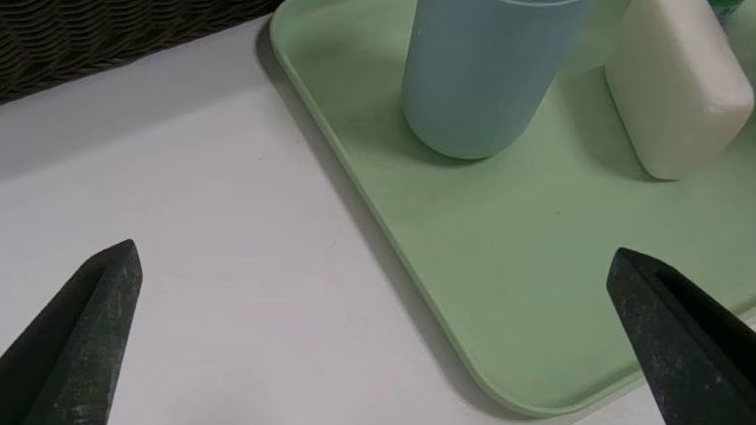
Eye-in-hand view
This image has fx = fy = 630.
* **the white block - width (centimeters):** 5.8
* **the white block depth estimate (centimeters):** 28.7
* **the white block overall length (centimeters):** 8.7
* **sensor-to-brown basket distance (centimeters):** 26.6
